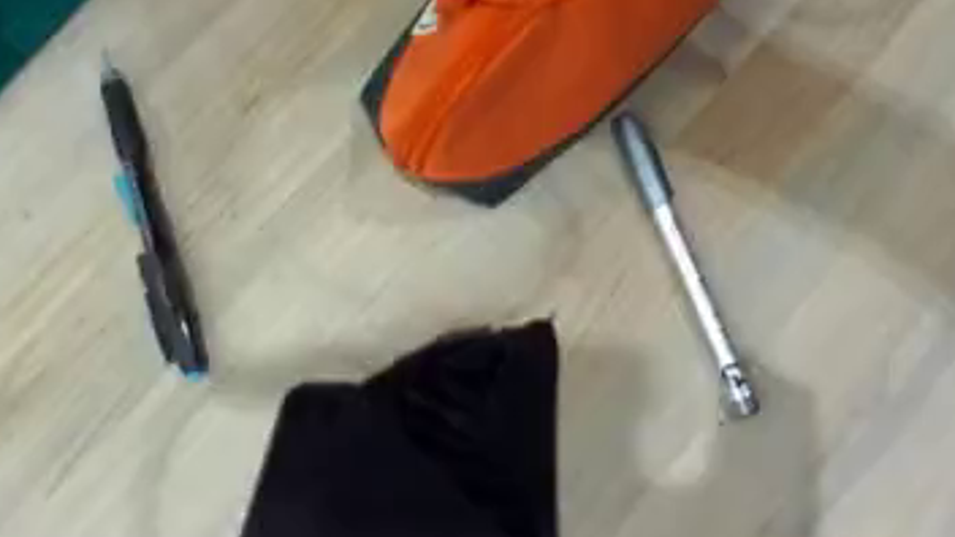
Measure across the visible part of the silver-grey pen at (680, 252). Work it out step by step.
Real size ≈ 13.9 cm
Edge pixels: (625, 115), (746, 415)
Size in the image = √((746 − 625)² + (415 − 115)²) = 323 px
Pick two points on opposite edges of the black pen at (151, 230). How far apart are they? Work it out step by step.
Real size ≈ 14.3 cm
Edge pixels: (107, 57), (190, 377)
Size in the image = √((190 − 107)² + (377 − 57)²) = 331 px
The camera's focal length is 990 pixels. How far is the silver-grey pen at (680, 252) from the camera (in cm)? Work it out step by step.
Distance from the camera = focal length × real size ÷ size in the image = 990 × 13.9 ÷ 323 = 42.6 cm
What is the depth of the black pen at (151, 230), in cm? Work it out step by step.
Distance from the camera = focal length × real size ÷ size in the image = 990 × 14.3 ÷ 331 = 42.8 cm
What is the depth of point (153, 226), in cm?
40.6
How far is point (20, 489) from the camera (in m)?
0.388
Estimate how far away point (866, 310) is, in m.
0.441
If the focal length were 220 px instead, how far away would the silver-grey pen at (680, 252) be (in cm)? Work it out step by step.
Distance from the camera = focal length × real size ÷ size in the image = 220 × 13.9 ÷ 323 = 9.5 cm
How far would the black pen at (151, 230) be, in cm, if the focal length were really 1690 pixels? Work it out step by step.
Distance from the camera = focal length × real size ÷ size in the image = 1690 × 14.3 ÷ 331 = 73.0 cm
